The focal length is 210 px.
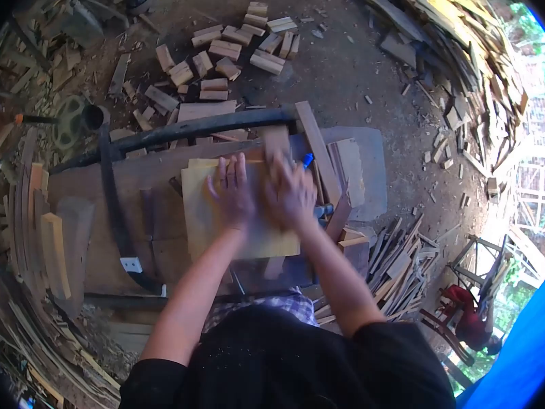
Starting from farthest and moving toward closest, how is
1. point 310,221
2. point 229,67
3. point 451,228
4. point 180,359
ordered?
point 451,228 → point 229,67 → point 310,221 → point 180,359

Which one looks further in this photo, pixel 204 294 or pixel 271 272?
pixel 271 272

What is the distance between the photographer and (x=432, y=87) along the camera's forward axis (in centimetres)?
130.8

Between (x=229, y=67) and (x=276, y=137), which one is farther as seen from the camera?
(x=229, y=67)

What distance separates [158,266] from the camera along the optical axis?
502 millimetres

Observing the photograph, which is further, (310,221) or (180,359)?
(310,221)

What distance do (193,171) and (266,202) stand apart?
16.4 cm

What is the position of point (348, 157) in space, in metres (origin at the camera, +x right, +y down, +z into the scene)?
(0.205, -0.125, 0.529)

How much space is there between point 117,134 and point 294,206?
111.4 cm

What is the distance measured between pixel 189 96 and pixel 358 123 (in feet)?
3.457

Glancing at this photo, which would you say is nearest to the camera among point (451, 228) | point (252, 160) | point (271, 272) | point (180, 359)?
point (180, 359)

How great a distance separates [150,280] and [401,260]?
1693 mm

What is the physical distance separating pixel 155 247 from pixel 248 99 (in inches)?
36.87

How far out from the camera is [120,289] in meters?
0.504

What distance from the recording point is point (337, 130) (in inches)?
21.23

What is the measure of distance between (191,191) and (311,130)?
324 mm

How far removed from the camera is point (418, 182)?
1.424 meters

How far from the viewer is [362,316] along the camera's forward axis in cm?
28.4

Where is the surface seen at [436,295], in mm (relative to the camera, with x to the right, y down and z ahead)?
(1982, 1095, 1777)

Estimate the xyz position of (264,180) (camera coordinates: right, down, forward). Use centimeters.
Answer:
(-1.6, -4.9, 42.3)

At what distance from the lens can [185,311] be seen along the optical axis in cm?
24.1

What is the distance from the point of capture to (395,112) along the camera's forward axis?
1.281m

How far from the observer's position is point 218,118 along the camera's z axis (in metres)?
0.473
